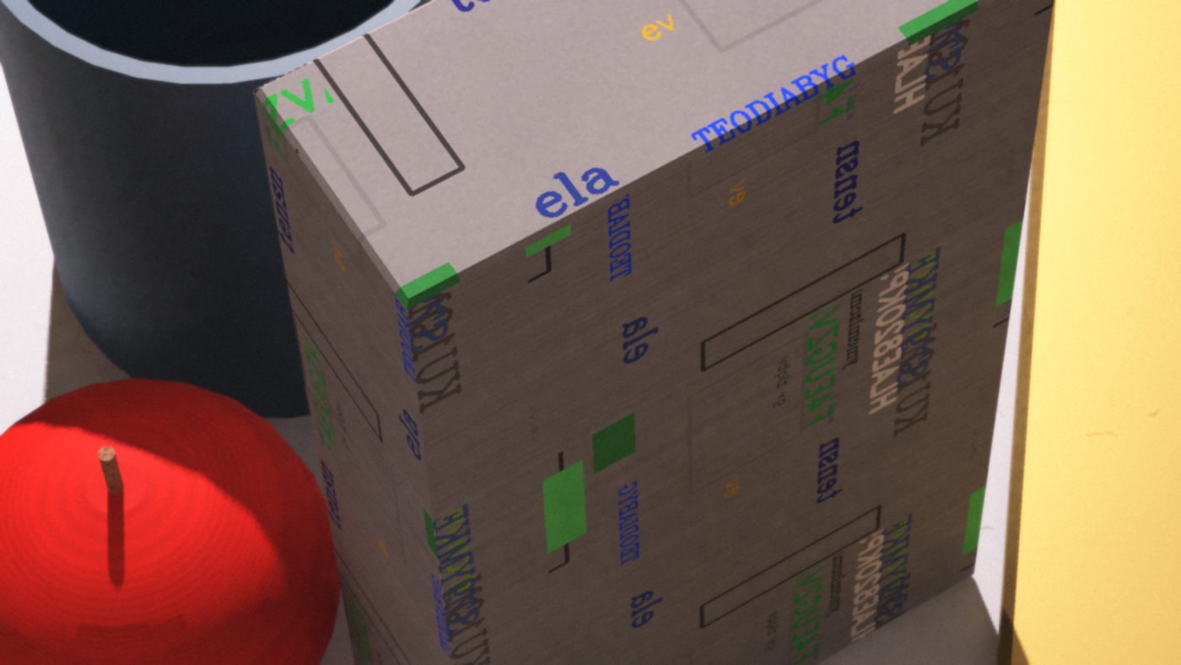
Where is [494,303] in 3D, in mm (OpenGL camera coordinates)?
(-12, 4, -448)

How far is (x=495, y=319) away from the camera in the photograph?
1.479ft

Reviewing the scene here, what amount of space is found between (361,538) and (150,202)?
71mm

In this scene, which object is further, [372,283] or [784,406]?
[784,406]

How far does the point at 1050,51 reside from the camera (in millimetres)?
643

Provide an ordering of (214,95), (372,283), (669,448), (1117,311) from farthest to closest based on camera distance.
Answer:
(1117,311)
(214,95)
(669,448)
(372,283)

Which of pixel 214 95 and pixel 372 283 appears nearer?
pixel 372 283

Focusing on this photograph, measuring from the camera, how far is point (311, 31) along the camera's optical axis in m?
0.657

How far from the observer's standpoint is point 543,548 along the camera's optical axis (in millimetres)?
506

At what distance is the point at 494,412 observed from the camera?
1.538 feet

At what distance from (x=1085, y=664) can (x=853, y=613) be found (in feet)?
0.124

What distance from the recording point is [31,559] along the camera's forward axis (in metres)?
0.546

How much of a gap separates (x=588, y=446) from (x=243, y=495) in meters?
0.081

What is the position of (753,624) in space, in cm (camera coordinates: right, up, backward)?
(2.5, -4.5, -56.7)

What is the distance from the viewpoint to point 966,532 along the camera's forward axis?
586mm

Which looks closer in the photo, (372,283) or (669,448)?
(372,283)

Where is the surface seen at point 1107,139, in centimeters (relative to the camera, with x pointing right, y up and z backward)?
(9.0, 3.4, -63.3)

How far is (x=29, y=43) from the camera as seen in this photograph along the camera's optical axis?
54.9 centimetres

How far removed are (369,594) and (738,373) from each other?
81 mm

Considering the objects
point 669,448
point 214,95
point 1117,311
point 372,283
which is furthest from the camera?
point 1117,311

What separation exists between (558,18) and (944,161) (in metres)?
0.060

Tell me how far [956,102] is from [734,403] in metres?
0.058

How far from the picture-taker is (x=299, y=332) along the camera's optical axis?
1.646 feet
